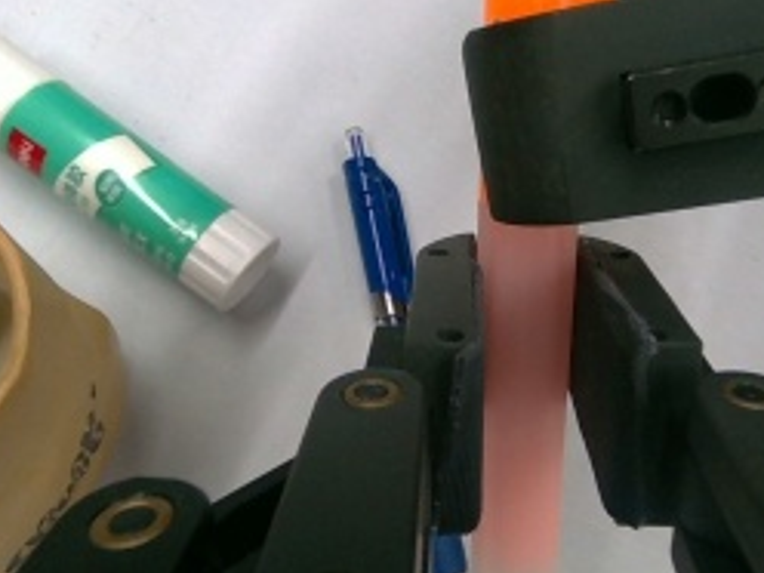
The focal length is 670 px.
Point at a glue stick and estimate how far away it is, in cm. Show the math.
Position in the image: (4, 97)
Edges: (66, 199), (118, 126)
Apparent size = sqrt((118 - 66)**2 + (199 - 126)**2) = 90 px
True size ~ 2.3 cm
Depth = focal length * true size / apparent size = 670 * 2.3 / 90 = 17.1 cm
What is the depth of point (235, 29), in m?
0.217
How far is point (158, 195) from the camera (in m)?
0.171
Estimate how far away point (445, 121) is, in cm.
23.0
